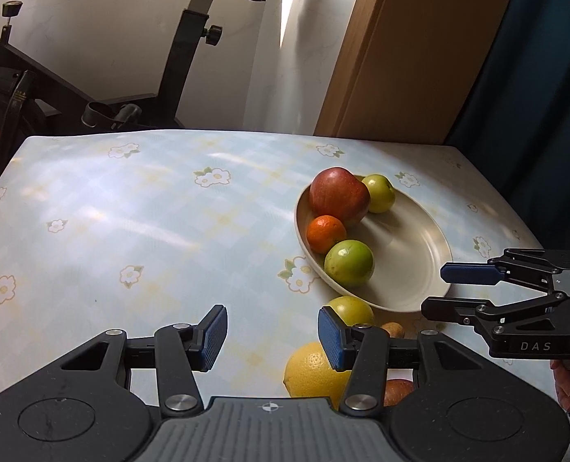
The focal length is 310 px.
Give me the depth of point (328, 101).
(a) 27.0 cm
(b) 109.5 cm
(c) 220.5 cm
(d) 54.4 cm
d

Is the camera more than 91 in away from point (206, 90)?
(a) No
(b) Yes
a

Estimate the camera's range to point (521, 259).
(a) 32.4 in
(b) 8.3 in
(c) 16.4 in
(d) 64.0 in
b

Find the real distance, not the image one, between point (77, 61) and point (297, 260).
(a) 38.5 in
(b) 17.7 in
a

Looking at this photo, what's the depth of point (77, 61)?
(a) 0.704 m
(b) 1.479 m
a

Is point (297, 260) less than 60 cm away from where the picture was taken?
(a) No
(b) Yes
b

